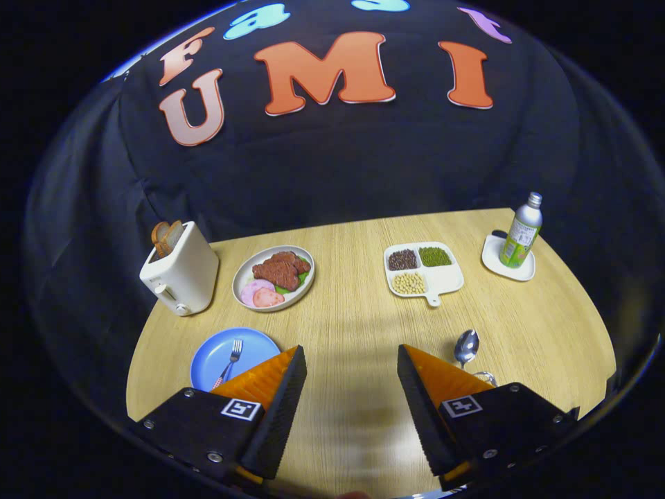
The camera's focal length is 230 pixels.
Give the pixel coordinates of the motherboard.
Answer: I can't see the motherboard here.
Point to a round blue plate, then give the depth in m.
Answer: column 217, row 350, 0.368 m
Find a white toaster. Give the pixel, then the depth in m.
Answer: column 181, row 274, 0.405 m
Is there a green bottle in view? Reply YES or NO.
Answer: YES
